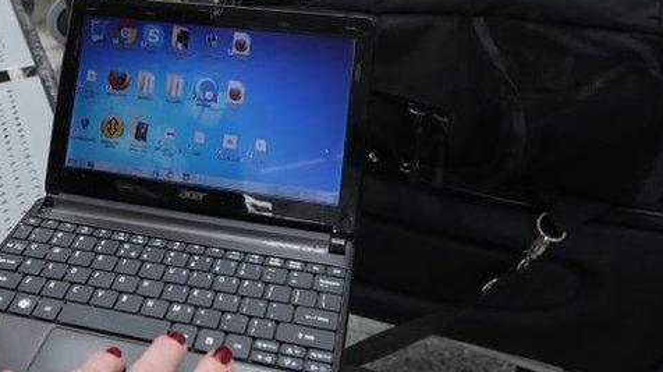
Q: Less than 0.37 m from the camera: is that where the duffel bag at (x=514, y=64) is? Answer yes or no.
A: no
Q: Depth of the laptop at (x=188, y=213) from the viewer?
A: around 71.3 cm
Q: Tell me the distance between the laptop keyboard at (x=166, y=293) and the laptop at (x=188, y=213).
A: around 8.2 cm
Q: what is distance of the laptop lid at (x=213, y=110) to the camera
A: around 71.1 cm
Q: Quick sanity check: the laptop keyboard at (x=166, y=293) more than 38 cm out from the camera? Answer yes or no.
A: yes
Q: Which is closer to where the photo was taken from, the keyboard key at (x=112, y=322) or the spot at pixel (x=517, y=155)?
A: the keyboard key at (x=112, y=322)
